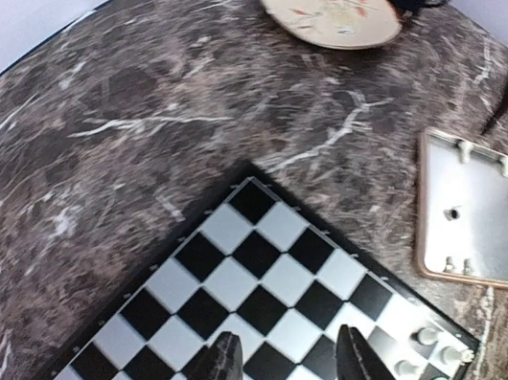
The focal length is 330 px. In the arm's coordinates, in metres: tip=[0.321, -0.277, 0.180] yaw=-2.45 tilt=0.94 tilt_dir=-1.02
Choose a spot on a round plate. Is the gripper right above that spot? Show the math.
Round plate: pixel (327, 8)
Where the gripper would land: (253, 339)
Offset right in the picture ≈ 0.092 m
Offset up in the picture ≈ 0.411 m
Picture right, in the arm's axes = (cos(yaw), sin(yaw)) = (cos(-2.45), sin(-2.45)) = (-0.770, -0.638)
Picture up, in the arm's axes = (-sin(yaw), cos(yaw)) = (0.638, -0.770)
Move = offset right × picture right + offset up × picture up = 0.092 × (-0.770, -0.638) + 0.411 × (0.638, -0.770) = (0.191, -0.375) m
New position = tip + move = (0.321, -0.277) + (0.191, -0.375) = (0.512, -0.652) m
Length of the move = √(0.191² + (-0.375)²) = 0.421 m
Lined up (within 0.02 m)? 0.421 ≥ 0.02, so no
